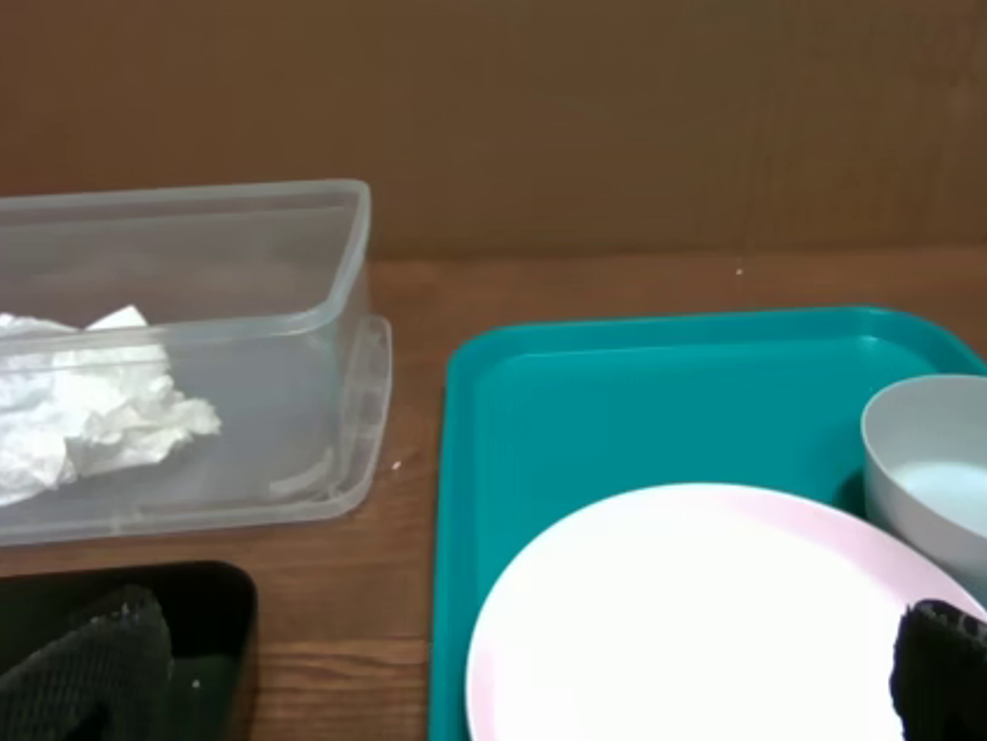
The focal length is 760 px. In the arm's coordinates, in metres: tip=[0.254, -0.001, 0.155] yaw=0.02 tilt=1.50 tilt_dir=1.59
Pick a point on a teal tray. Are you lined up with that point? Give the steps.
Teal tray: at (556, 409)
Spot straight below the gripper: below the picture
Offset right in the picture ≈ 0.010 m
Offset up in the picture ≈ 0.287 m
Picture right, in the arm's axes = (cos(yaw), sin(yaw)) = (cos(0.02), sin(0.02)) = (1.000, 0.020)
Picture up, in the arm's axes = (-sin(yaw), cos(yaw)) = (-0.020, 1.000)
Move = offset right × picture right + offset up × picture up = 0.010 × (1.000, 0.020) + 0.287 × (-0.020, 1.000) = (0.004, 0.287) m
Target = tip + move = (0.254, -0.001) + (0.004, 0.287) = (0.258, 0.286) m
Length of the move = √(0.004² + 0.287²) = 0.287 m
Lined up (within 0.02 m)? 0.287 ≥ 0.02, so no
